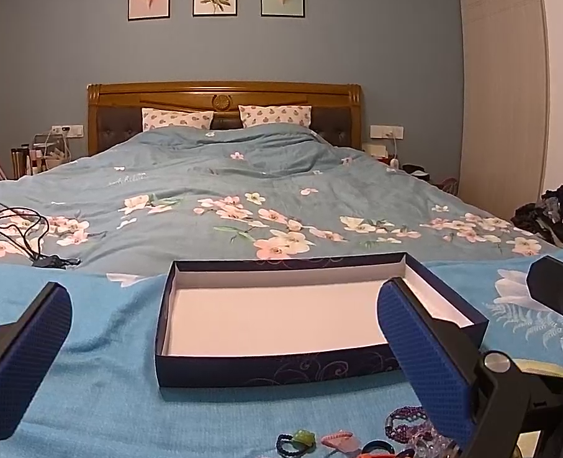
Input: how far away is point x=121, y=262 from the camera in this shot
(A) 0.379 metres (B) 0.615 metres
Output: B
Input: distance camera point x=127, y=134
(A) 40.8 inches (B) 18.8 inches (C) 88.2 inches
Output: C
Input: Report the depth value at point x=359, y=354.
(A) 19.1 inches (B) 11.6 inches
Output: B
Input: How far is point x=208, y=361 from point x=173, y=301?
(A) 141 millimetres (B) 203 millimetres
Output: A
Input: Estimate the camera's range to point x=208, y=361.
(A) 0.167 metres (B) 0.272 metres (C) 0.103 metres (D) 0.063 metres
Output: B
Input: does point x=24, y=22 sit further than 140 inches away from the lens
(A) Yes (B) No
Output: B
